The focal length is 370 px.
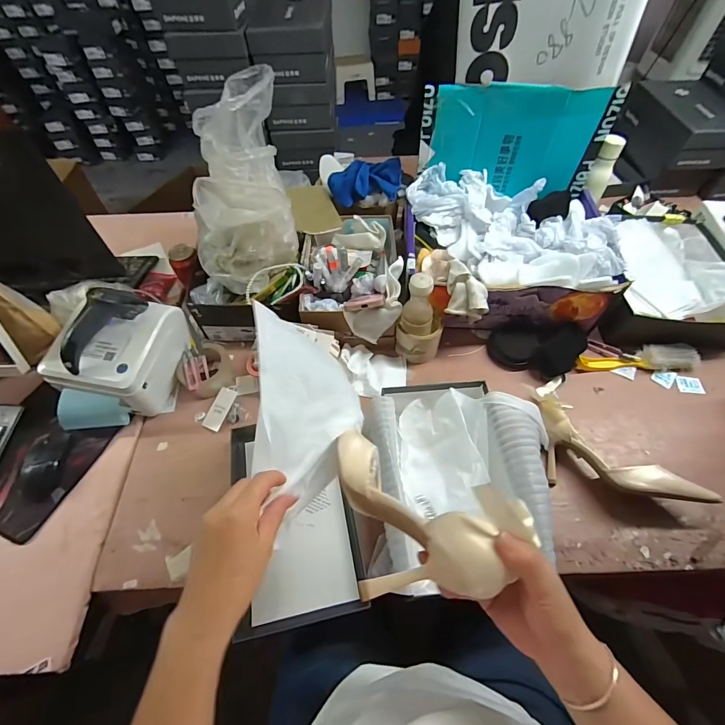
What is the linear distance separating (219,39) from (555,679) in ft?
3.662

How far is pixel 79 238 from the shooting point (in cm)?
72.5

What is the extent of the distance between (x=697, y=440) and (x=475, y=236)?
55.6cm

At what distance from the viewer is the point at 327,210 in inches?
32.36

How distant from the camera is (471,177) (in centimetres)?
76.9

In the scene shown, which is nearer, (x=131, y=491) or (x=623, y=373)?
(x=131, y=491)

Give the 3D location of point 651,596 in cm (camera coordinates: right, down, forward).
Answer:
(62.6, 50.9, 79.5)

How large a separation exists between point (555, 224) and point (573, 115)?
187 mm

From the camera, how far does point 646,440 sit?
634 millimetres

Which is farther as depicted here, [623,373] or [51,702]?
[51,702]

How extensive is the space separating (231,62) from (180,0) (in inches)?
4.70

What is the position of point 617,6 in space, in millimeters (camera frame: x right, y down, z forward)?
(384, -536, 553)

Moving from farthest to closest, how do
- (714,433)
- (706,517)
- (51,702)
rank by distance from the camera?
1. (51,702)
2. (714,433)
3. (706,517)

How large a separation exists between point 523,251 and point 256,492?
0.646 metres

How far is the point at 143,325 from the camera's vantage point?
2.102 feet

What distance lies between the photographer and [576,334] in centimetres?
71.0

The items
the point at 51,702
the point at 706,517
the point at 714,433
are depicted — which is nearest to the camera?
the point at 706,517

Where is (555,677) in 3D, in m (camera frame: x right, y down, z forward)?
(0.163, 0.266, 0.309)

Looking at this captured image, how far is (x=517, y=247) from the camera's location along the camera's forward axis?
71.1cm

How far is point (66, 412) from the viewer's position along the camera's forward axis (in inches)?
24.57

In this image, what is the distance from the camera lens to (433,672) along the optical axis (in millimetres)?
437

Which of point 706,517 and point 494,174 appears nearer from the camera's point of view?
point 706,517

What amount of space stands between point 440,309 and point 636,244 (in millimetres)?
520
